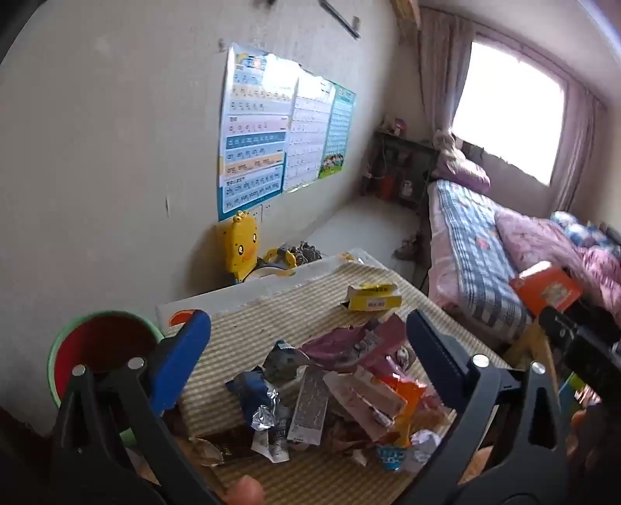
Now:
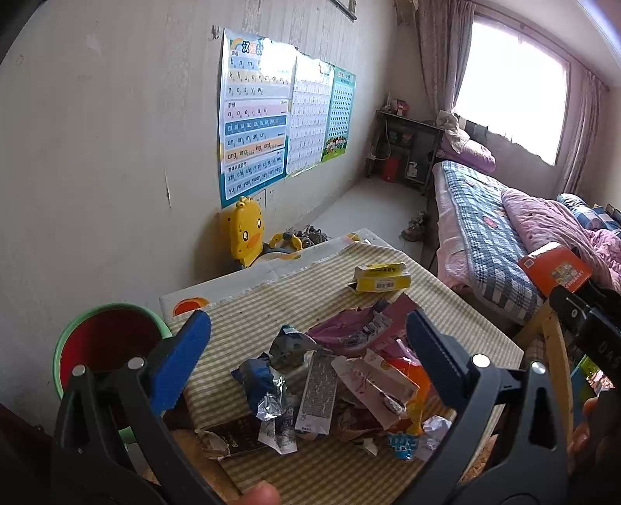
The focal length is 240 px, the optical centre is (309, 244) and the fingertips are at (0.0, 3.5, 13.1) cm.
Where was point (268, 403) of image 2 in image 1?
[262, 413]
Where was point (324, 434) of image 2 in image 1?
[315, 444]
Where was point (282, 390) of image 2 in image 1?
[276, 402]
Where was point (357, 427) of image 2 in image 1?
[347, 439]
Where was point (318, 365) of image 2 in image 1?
[310, 379]
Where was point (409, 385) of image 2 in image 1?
[397, 400]
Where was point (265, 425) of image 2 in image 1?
[258, 434]
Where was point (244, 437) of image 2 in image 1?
[237, 446]
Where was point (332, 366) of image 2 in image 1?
[324, 381]
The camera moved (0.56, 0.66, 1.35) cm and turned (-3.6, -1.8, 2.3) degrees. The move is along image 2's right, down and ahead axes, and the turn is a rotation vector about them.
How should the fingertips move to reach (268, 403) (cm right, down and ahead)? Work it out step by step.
In image 1: (262, 413)
Lens distortion: too large to triangulate
Depth by eye ~ 20.6 cm
Right of the camera ~ -4.2 cm
Down from the camera ~ 16.5 cm
From the fingertips = (right, down, depth) - fingertips = (-4.2, 16.5, 20.6) - (0.0, 3.5, 13.1) = (-4.2, 13.0, 7.5) cm
Between the fingers? no
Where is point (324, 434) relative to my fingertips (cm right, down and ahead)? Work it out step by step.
In image 1: (315, 444)
Lens distortion: too large to triangulate
Depth by eye ~ 19.8 cm
Right of the camera ~ 1.6 cm
Down from the camera ~ 20.5 cm
From the fingertips = (right, down, depth) - fingertips = (1.6, 20.5, 19.8) - (0.0, 3.5, 13.1) = (1.6, 17.0, 6.7) cm
Between the fingers? no
